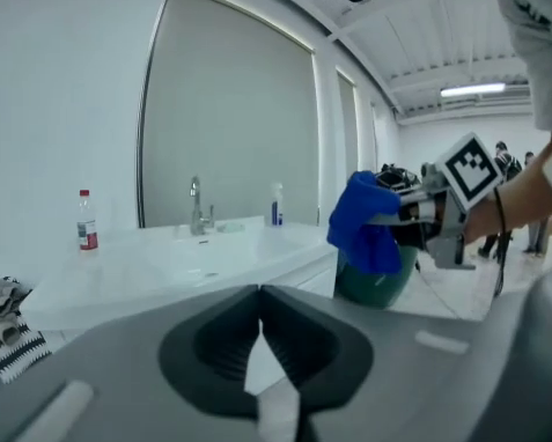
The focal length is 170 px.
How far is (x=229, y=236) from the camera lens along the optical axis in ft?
2.330

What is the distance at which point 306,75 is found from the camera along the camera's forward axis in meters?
1.368

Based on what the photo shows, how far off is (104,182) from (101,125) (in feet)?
0.816

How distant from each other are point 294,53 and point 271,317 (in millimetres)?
1997

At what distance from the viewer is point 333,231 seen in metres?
0.228

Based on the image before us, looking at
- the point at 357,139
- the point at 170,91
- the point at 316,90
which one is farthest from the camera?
the point at 357,139

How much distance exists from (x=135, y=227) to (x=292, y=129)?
1314mm

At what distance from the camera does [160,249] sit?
0.501 m

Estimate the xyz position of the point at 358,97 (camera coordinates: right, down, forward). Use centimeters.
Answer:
(126.2, -175.9, 210.4)

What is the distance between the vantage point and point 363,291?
4.154 ft

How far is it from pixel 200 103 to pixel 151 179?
0.534 meters

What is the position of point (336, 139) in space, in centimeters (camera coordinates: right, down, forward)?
(58.8, -76.0, 152.4)

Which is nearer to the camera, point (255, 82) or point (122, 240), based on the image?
point (122, 240)

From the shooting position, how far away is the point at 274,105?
117.9 centimetres

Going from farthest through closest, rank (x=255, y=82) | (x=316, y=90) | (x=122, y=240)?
(x=316, y=90) → (x=255, y=82) → (x=122, y=240)

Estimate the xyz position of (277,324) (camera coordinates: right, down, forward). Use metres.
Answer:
(0.002, 0.058, 0.092)

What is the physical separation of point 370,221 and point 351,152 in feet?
7.381

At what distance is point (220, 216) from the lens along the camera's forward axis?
104.8cm

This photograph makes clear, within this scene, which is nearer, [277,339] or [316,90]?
[277,339]

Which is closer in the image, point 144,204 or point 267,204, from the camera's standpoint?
point 144,204

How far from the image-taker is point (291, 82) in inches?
49.30

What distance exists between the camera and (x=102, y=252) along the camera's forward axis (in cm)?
39.4

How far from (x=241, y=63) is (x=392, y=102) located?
3.311 metres
